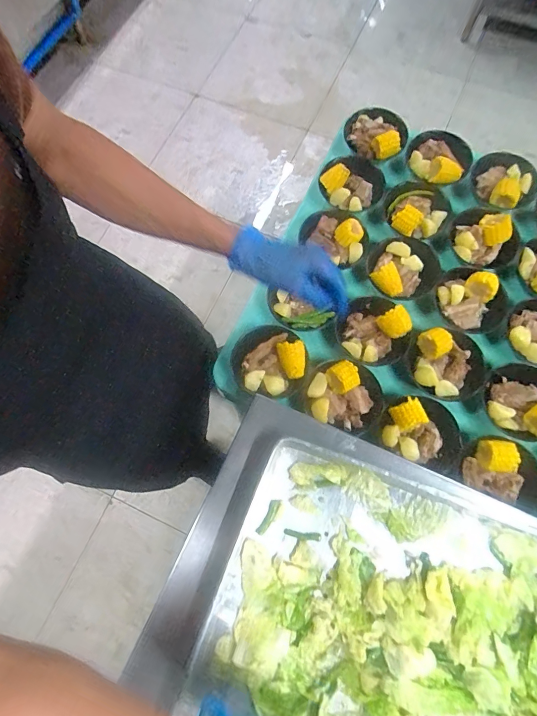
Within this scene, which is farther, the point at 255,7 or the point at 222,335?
the point at 255,7

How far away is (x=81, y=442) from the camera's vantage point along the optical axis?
0.606m

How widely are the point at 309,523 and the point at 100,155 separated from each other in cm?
52.7

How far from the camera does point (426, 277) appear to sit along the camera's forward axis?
0.768 m

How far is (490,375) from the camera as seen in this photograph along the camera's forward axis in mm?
731

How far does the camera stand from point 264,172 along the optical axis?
1653mm

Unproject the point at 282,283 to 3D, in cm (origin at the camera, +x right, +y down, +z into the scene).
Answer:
(1.8, -9.3, 47.7)

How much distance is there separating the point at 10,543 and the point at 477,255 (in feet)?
5.343

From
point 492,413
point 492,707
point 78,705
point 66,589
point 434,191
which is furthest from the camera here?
point 66,589

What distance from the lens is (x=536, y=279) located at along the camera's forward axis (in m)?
0.757

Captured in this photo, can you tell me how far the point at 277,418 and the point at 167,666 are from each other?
0.350 meters

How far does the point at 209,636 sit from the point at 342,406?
0.397 m

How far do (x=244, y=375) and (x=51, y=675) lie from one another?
17.98 inches

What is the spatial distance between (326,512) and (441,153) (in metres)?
0.770

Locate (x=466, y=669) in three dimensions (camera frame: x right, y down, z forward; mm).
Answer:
(246, 388, 470)

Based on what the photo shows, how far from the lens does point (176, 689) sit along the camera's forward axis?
46.4 centimetres

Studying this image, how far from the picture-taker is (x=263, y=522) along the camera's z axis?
0.538 metres

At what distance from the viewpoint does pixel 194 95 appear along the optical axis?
5.637 feet

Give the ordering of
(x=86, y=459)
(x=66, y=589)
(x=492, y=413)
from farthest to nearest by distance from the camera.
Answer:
(x=66, y=589) → (x=492, y=413) → (x=86, y=459)

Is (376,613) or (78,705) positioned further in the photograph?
(376,613)

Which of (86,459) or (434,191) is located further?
(434,191)

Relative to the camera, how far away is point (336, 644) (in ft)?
1.604

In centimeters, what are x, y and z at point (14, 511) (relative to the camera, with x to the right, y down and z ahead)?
(-88.2, 53.4, 132.4)
